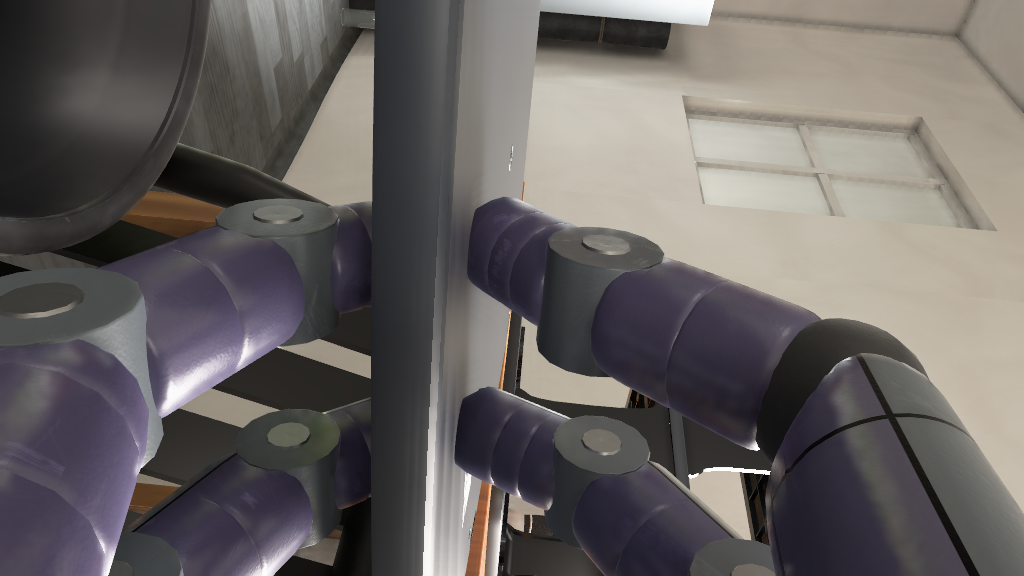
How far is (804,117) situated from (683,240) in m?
0.981

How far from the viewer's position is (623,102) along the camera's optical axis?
2.483 m

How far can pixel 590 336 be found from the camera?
0.111m

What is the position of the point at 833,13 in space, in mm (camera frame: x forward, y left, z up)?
(3042, -1370, 1169)

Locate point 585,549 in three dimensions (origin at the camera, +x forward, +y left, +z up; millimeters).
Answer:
(133, -14, -49)

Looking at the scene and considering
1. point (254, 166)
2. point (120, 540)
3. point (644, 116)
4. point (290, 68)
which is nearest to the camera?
point (120, 540)

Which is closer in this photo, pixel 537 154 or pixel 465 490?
pixel 465 490

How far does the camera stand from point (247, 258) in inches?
4.07

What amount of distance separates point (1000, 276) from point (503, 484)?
2.196 m

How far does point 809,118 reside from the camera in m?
2.568

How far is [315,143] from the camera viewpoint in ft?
7.179

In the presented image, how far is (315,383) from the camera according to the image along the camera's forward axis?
0.425 m

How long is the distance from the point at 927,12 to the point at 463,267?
356.8 cm

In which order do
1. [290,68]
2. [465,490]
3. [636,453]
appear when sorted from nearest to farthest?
[636,453] < [465,490] < [290,68]

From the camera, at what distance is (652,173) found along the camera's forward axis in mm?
2173

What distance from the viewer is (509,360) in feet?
2.118

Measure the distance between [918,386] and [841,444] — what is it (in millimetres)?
15

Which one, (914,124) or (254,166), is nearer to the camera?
(254,166)

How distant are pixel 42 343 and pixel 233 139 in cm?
186.5

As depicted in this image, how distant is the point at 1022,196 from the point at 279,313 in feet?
8.695

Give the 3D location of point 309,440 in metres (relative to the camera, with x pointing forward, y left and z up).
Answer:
(0.135, 0.038, -0.029)

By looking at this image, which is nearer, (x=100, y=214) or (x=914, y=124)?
(x=100, y=214)

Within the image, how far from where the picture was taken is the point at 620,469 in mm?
135
